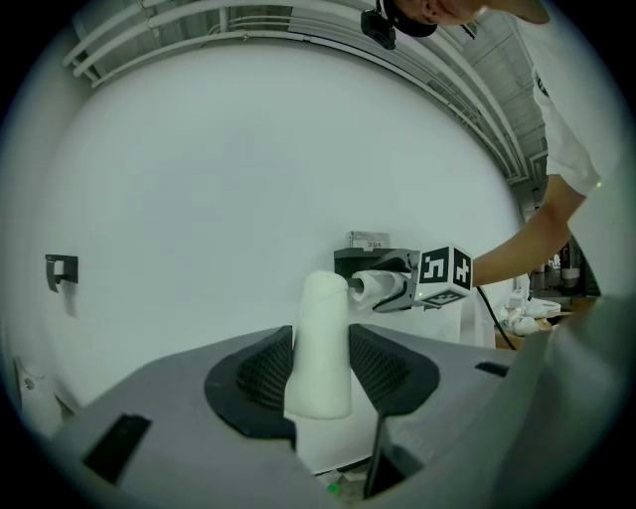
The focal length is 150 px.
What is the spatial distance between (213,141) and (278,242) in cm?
39.9

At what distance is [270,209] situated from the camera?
0.378m

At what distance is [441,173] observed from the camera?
58.8cm

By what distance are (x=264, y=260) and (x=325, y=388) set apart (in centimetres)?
32.8

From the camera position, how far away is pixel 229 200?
352 millimetres

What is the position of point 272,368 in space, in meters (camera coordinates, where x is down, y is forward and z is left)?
(0.060, 0.064, 0.024)

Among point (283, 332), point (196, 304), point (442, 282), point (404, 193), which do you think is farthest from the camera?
point (404, 193)

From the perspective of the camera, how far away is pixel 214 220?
338 millimetres

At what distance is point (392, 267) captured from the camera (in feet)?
1.090

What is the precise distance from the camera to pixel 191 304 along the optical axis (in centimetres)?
30.3

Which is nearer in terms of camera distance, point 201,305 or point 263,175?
point 201,305

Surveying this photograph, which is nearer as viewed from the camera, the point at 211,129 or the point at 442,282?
the point at 442,282

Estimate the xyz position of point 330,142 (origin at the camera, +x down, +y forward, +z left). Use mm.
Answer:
(-376, 444, -35)

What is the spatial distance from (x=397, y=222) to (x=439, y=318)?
1.454ft

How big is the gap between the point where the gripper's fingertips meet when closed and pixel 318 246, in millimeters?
300

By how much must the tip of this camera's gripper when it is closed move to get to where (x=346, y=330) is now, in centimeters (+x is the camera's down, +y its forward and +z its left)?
(0.3, -1.0, -1.1)

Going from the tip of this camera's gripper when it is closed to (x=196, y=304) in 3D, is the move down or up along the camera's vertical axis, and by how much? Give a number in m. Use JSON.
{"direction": "down", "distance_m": 0.081}

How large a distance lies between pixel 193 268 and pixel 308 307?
1.241 ft

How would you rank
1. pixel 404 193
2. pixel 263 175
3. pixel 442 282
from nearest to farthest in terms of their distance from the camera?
pixel 442 282 < pixel 263 175 < pixel 404 193

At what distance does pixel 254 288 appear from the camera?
351 millimetres

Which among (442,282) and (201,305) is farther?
(201,305)

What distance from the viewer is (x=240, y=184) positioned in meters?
0.363

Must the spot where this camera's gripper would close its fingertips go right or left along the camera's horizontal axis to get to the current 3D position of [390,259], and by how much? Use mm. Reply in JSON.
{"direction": "right", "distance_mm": 148}

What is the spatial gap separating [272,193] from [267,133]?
226 millimetres

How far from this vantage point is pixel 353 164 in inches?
17.93

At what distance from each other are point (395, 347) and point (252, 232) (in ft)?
1.246

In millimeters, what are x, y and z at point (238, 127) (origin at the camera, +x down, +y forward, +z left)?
(-411, 372, 267)
